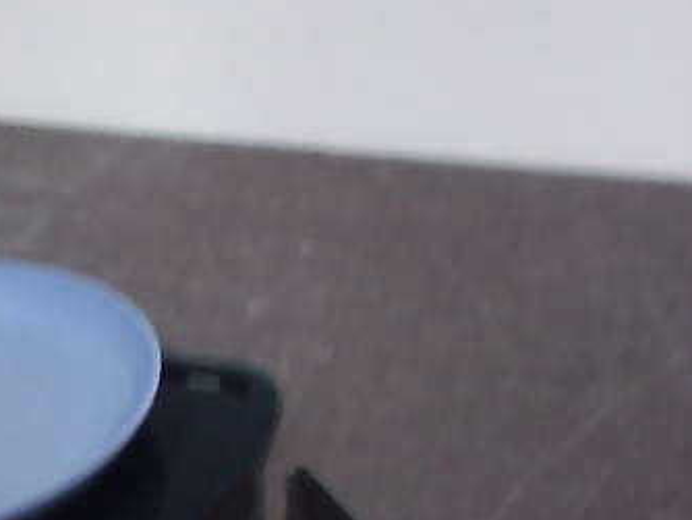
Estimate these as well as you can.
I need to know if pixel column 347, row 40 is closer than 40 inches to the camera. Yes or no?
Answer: yes
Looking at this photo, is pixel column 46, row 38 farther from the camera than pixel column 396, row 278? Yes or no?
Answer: yes
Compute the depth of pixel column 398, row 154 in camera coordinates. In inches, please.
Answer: 29.3 inches
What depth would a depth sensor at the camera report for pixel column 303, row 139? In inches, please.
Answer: 29.3 inches
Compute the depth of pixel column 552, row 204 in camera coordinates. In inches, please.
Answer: 26.2 inches
